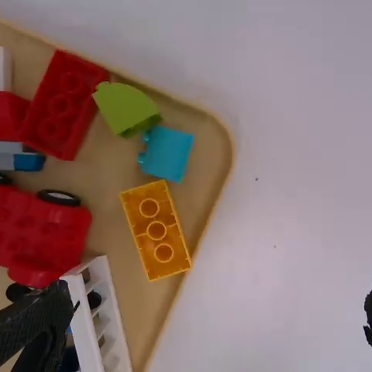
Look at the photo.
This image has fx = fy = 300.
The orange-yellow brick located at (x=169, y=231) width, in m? ~0.033 m
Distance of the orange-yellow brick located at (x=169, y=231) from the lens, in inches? ~8.2 in
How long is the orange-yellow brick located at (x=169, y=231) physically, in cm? ~6.5 cm
